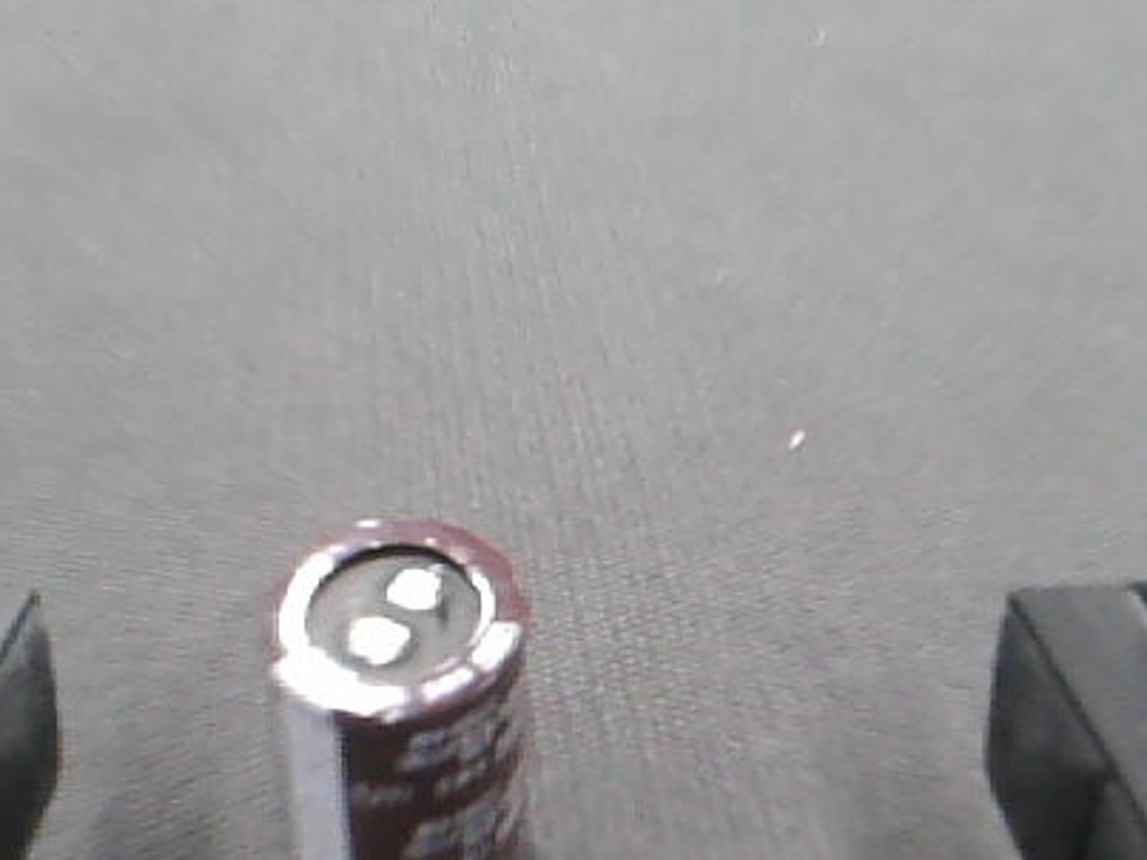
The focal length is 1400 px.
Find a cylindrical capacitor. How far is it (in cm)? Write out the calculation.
Position in the image: (405, 756)
Opposite edges: (280, 726), (527, 726)
Apparent span = 527 - 280 = 247 px
Physical span ≈ 2.9 cm
Depth = focal length · physical span / apparent span = 1400 · 2.9 / 247 = 16.4 cm
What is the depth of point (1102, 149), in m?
0.356
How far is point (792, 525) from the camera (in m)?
0.237
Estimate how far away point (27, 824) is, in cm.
10.8
